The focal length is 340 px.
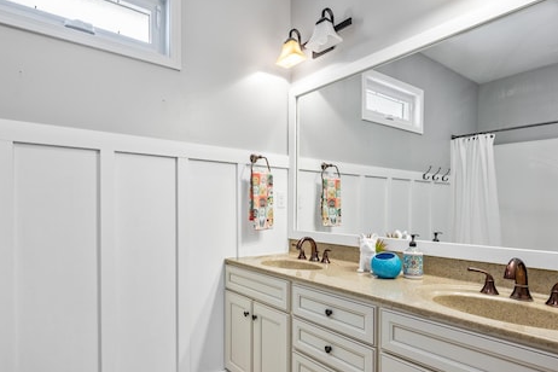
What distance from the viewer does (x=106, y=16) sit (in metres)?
1.92

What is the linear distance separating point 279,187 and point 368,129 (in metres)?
0.75

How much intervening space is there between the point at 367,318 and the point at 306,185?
1.26 meters

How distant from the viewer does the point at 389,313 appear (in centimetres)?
129

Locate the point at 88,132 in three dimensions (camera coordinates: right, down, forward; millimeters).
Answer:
(-974, -273, 1715)

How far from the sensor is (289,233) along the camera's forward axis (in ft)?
8.37

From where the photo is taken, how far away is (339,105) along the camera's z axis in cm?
232

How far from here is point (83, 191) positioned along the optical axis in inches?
66.7

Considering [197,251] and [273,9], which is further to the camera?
[273,9]

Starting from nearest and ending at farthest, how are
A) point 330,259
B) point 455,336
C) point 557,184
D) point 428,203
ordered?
point 455,336, point 557,184, point 428,203, point 330,259

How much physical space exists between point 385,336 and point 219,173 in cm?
137

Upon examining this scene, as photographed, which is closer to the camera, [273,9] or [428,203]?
[428,203]

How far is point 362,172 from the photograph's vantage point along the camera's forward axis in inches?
86.0

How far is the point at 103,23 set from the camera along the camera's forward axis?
190cm

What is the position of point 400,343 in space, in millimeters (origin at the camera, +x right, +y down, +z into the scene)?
(439, 576, 1255)

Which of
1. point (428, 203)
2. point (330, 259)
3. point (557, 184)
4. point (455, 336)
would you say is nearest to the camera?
point (455, 336)

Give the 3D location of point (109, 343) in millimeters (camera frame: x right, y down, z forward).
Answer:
(-896, 831, 1715)

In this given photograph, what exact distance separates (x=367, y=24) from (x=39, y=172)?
1.97 m

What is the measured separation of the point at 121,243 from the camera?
180cm

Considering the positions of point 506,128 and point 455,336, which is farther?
point 506,128

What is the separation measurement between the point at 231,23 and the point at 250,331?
1.97 metres

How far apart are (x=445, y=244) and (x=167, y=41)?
1.89 metres

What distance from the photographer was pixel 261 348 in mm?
1872
